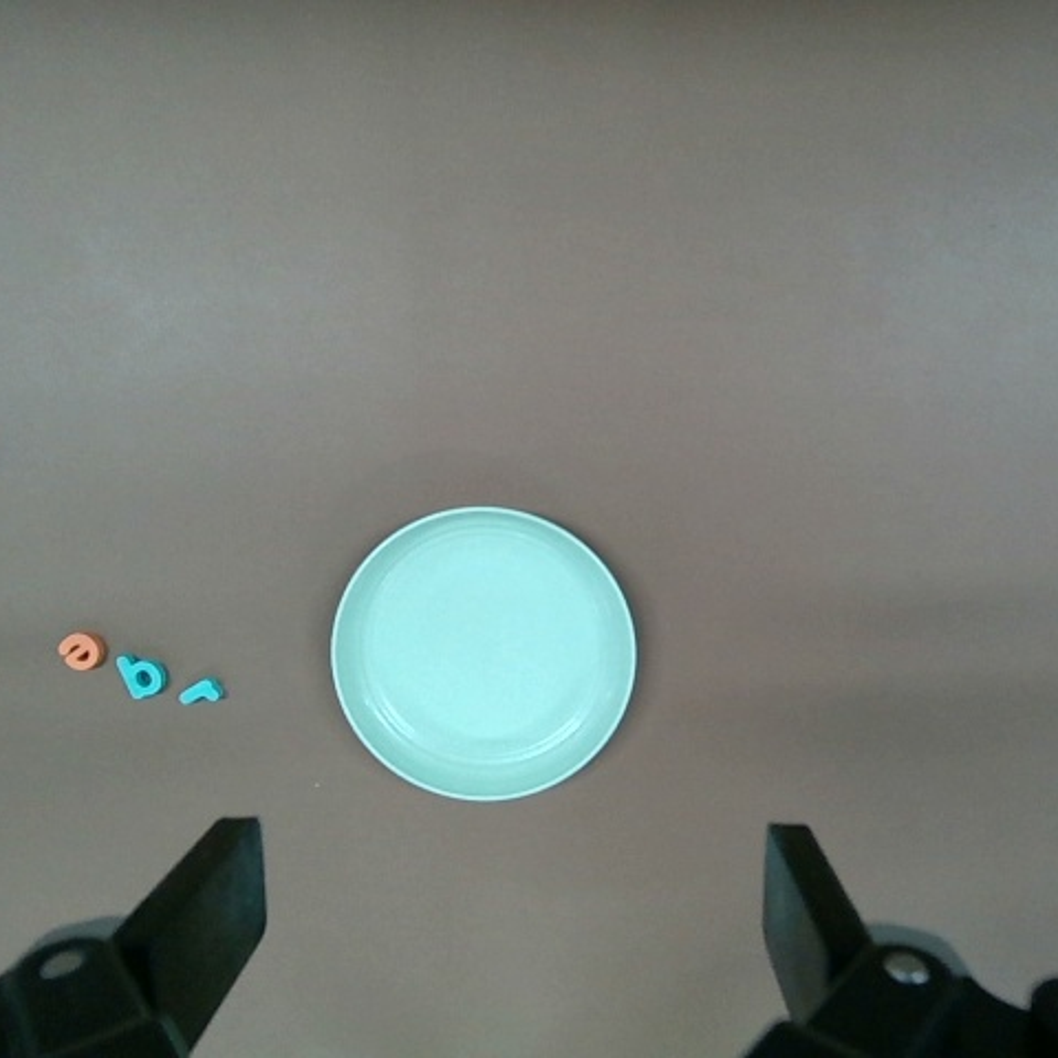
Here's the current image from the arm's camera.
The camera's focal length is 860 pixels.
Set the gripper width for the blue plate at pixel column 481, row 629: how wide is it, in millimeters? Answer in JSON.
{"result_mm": 199}
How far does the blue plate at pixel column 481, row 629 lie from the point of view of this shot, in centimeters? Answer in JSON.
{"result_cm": 57.2}
